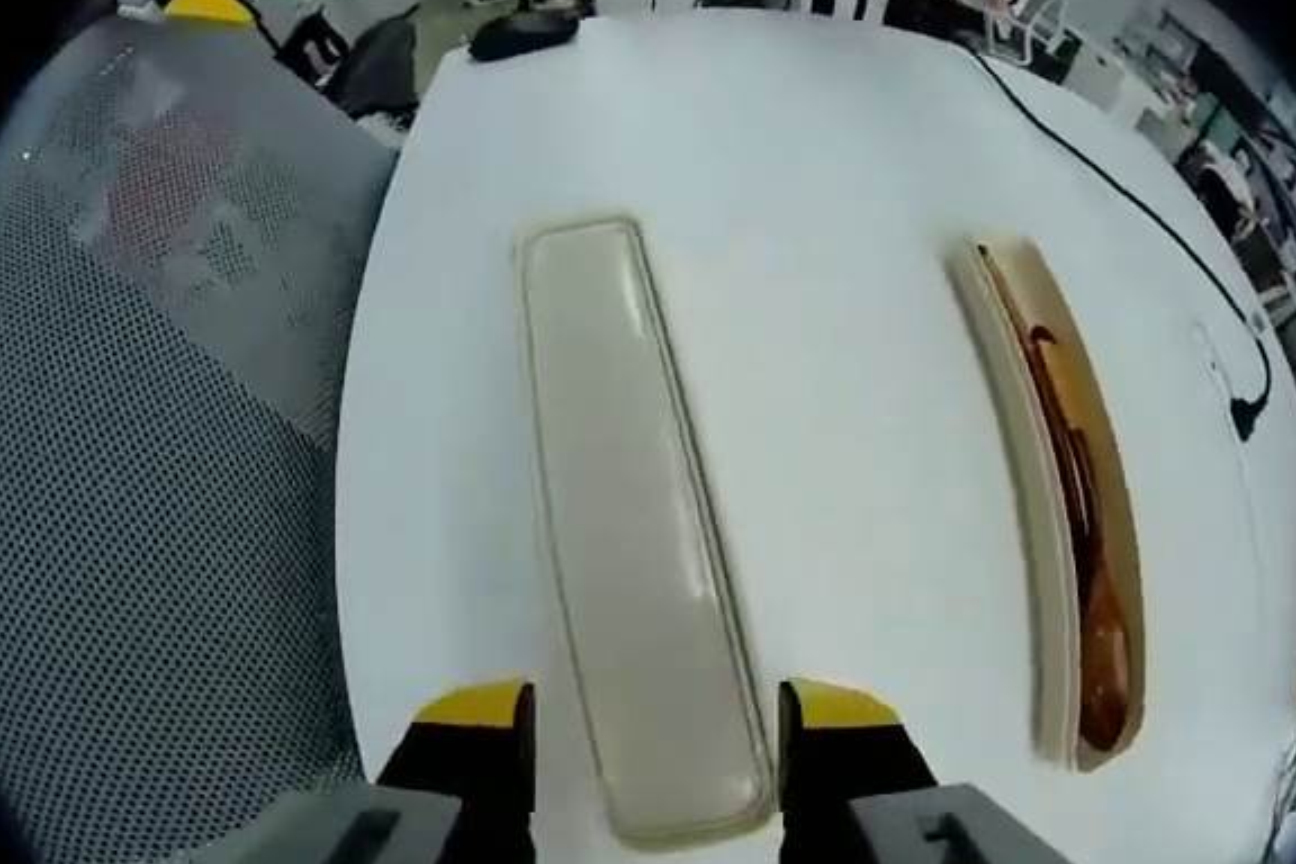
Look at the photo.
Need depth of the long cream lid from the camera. 15.1 cm
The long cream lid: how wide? 5.3 cm
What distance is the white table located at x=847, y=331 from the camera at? 16.9 cm
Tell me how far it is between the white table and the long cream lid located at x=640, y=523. 11.0 cm
